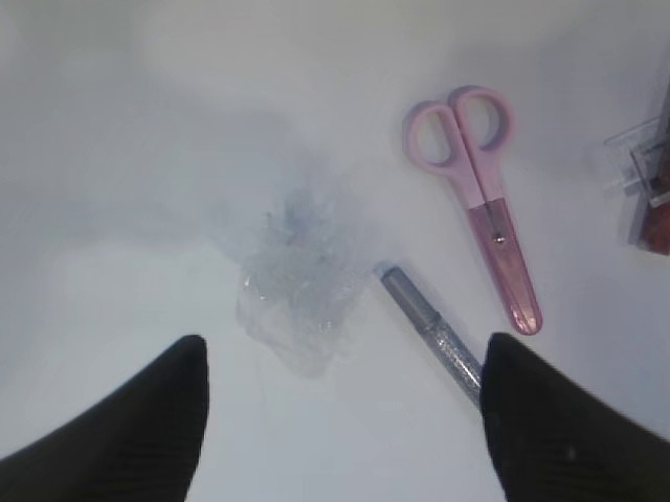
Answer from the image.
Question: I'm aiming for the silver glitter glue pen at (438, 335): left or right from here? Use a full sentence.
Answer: In this image, the silver glitter glue pen at (438, 335) sits on the gripper's right.

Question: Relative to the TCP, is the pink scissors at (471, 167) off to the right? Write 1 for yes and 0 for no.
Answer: 1

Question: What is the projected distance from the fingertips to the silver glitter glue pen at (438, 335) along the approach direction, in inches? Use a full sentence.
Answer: The gripper's remaining advance to be level with the silver glitter glue pen at (438, 335) is 4.4 in.

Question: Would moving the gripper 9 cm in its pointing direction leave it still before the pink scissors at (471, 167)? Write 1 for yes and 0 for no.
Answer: 1

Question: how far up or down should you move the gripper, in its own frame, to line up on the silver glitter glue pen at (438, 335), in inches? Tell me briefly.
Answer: Move the gripper 2.4 in down.

